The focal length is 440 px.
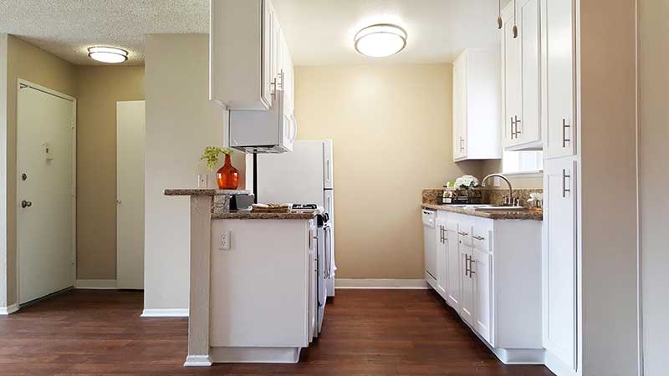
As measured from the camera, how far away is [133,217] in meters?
4.66

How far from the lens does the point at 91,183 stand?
479 centimetres

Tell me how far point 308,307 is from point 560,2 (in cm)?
222

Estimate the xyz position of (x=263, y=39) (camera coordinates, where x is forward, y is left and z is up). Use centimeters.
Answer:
(269, 44, 91)

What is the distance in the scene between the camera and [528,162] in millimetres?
3764

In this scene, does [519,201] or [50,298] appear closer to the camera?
[519,201]

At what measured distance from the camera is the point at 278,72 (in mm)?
3346

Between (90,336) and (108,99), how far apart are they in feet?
8.82

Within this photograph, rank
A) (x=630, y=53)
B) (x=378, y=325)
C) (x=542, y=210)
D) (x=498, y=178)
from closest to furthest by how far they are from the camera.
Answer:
(x=630, y=53)
(x=542, y=210)
(x=378, y=325)
(x=498, y=178)

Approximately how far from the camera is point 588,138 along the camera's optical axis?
2158 mm

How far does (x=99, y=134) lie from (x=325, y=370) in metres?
3.74

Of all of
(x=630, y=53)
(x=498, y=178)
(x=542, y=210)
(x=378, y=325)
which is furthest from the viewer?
(x=498, y=178)

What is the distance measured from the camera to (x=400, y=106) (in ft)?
15.7

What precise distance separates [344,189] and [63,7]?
2.96 meters

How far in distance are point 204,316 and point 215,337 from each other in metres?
0.15

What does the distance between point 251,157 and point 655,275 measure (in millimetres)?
3134

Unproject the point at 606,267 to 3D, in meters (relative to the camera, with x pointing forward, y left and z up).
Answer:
(2.15, -1.33, -0.39)

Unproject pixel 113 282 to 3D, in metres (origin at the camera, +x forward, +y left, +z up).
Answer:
(4.77, 2.40, -1.02)

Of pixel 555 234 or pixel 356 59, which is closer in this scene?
pixel 555 234

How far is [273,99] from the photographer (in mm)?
3006

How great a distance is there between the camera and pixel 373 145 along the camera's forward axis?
478 cm

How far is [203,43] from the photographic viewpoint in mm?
3859

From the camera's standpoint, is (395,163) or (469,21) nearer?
(469,21)
